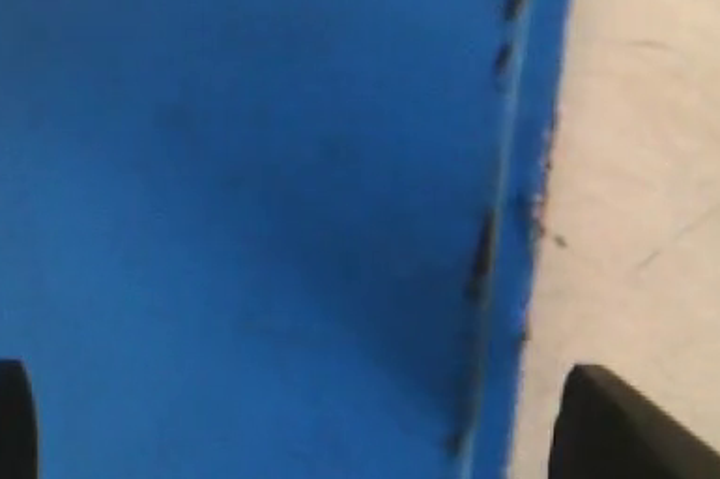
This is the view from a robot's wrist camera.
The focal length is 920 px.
Prompt: What is the remaining forward travel for the fingers to reach the blue binder located at [216, 32] in m? Format: JSON
Response: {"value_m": 0.08}

Prompt: What move in the plane perpendicular to the gripper's axis makes the tool tip face the blue binder located at [216, 32] head-on in m? Format: JSON Positive means right and up.
Response: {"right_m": -0.01, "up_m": 0.04}

